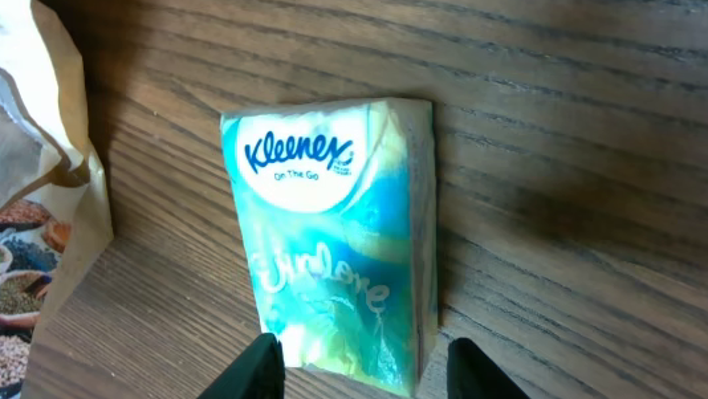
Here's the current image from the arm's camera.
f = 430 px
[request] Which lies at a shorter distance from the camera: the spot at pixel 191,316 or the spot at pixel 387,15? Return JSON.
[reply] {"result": "spot at pixel 387,15"}
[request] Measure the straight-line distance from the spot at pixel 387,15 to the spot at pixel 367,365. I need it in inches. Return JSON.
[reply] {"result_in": 3.5}
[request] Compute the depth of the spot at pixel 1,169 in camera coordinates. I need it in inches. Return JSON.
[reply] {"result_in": 6.3}
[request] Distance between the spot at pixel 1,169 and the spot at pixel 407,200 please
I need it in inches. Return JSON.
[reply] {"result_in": 6.0}
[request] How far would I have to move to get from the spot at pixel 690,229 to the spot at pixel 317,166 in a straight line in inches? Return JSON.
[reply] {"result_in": 3.4}
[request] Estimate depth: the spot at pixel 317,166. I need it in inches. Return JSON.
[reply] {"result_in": 3.8}
